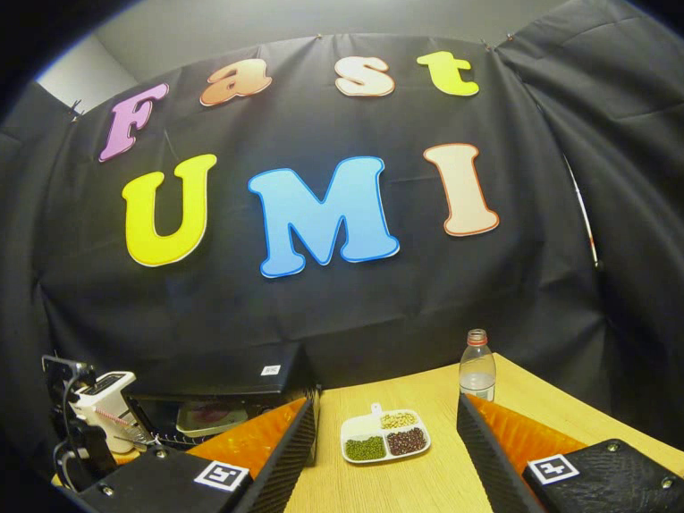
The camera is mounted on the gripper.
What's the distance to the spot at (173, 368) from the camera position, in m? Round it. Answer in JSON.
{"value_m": 0.58}

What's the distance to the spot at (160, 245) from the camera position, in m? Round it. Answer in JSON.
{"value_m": 0.74}

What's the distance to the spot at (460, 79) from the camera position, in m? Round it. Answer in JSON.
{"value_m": 0.87}

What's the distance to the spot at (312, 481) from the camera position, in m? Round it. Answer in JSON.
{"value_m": 0.36}

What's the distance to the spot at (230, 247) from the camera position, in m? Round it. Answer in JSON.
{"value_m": 0.76}

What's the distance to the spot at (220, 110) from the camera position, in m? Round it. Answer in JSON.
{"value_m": 0.81}

